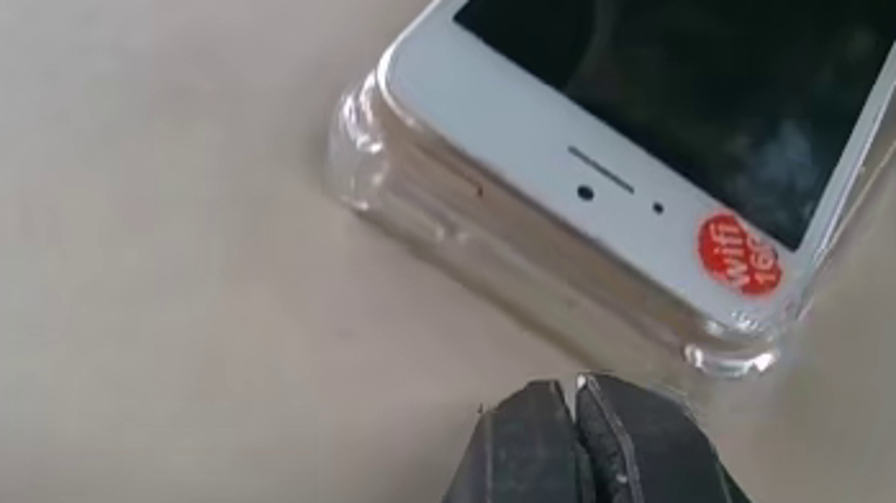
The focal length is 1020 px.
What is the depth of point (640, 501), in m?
0.070
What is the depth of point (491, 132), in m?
0.122
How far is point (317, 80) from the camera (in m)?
0.130
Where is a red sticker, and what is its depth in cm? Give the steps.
Location: (735, 257)
Edges: (701, 228), (774, 286)
Size in pixels = sqrt((774 - 701)^2 + (286 - 228)^2) = 93 px
Physical size: about 1.1 cm
Depth = focal length * physical size / size in pixels = 1020 * 1.1 / 93 = 12.1 cm
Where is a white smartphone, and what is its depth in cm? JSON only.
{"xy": [668, 57], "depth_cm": 13.6}
